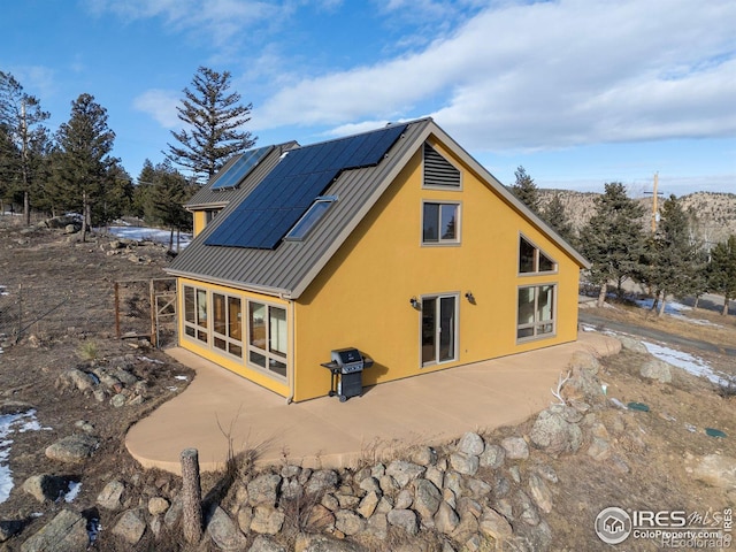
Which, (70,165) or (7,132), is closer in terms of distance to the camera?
(70,165)

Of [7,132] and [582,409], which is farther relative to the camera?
[7,132]

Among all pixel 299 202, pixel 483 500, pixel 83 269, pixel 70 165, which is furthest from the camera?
pixel 70 165

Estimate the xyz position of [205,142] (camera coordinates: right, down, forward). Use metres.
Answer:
(-12.08, -9.95, 35.12)

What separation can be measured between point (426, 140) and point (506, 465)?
7.11 metres

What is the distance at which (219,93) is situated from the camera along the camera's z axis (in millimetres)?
35344

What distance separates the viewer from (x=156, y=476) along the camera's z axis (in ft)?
22.2

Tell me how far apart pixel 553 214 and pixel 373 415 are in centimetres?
3289

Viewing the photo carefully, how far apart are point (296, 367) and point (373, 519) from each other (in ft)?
11.5

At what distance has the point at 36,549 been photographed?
5672 mm

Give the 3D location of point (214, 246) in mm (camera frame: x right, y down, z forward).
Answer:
(-4113, -786, 12672)

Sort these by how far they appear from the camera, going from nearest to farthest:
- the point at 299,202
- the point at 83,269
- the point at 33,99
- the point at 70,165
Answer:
the point at 299,202 → the point at 83,269 → the point at 70,165 → the point at 33,99

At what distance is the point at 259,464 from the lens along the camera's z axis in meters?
6.88

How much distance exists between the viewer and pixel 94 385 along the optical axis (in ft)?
31.6

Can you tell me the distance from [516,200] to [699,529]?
807cm

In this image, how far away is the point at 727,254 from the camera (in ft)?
116

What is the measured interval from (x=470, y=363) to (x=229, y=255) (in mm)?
6739

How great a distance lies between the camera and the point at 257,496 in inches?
254

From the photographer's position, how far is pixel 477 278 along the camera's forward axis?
12.4 m

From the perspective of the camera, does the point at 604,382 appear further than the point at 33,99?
No

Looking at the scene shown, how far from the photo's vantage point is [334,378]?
9.69 meters

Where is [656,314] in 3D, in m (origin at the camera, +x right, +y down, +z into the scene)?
(20.08, 2.69, 32.97)

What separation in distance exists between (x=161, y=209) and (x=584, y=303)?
94.9 feet
